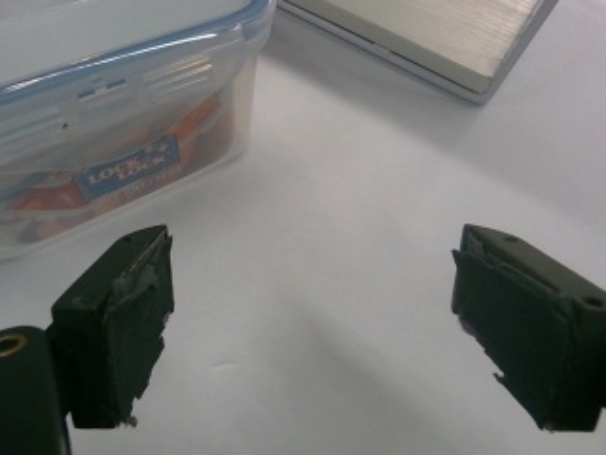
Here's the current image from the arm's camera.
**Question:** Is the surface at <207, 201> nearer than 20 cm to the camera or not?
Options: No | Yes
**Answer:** Yes

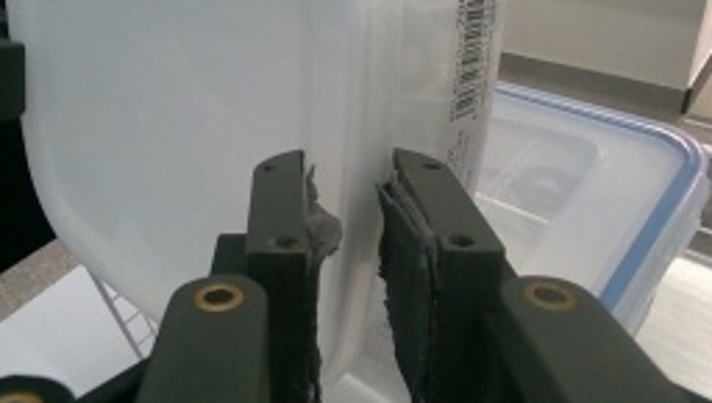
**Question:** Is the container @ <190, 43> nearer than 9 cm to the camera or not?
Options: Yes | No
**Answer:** No

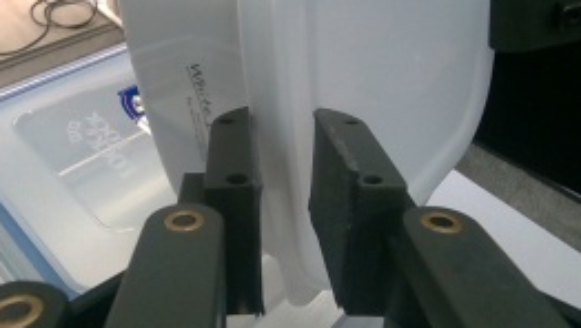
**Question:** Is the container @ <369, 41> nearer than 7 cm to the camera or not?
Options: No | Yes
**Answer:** No

